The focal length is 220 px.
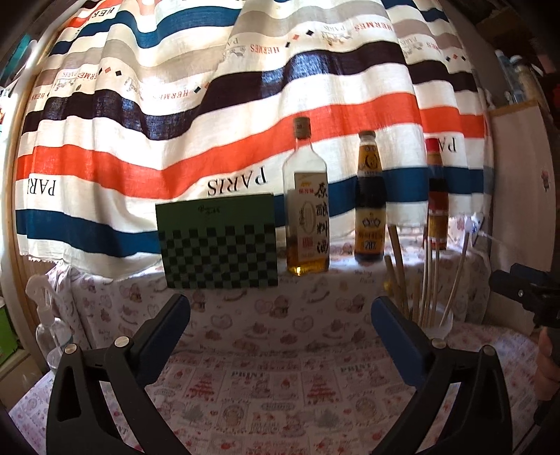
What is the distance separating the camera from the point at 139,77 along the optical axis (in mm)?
309

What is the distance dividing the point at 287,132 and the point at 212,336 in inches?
14.84

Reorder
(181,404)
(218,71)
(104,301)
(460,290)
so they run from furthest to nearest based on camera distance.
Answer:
(460,290) > (104,301) > (218,71) > (181,404)

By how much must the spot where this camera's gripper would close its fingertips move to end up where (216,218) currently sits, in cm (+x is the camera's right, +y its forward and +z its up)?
(-8.3, 14.9, 5.5)

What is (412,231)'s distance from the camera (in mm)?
462

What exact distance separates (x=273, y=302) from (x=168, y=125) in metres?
0.397

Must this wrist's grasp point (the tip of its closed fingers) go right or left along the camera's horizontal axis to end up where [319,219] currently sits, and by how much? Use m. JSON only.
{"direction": "right", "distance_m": 0.064}

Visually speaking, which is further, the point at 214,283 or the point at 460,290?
the point at 460,290

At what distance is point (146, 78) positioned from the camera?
0.323 m

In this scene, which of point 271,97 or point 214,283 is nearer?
point 214,283

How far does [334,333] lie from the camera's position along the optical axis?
1.125ft

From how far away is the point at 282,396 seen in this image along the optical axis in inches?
9.47

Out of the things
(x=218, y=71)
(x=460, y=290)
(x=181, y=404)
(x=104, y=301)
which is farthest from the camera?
(x=460, y=290)

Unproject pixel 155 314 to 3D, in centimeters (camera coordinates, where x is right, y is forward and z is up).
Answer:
(-22.2, 32.1, -14.5)

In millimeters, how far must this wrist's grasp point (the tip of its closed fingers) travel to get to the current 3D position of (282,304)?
208

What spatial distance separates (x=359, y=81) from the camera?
12.79 inches

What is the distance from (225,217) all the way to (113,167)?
0.812ft

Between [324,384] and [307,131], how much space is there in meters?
0.394

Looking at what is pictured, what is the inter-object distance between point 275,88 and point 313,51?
0.110 m

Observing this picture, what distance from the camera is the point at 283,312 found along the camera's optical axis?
326 millimetres

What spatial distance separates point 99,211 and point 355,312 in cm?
51.0

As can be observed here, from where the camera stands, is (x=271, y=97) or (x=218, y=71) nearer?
(x=218, y=71)

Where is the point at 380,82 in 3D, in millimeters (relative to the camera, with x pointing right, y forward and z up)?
(187, 290, 279)

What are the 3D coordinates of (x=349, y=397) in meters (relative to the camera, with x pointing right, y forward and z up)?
(0.098, 0.223, -0.227)

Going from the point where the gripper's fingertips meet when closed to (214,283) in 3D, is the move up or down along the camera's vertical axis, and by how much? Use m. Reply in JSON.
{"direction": "down", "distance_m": 0.038}

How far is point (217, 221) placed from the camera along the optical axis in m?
0.281

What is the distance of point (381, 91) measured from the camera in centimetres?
29.7
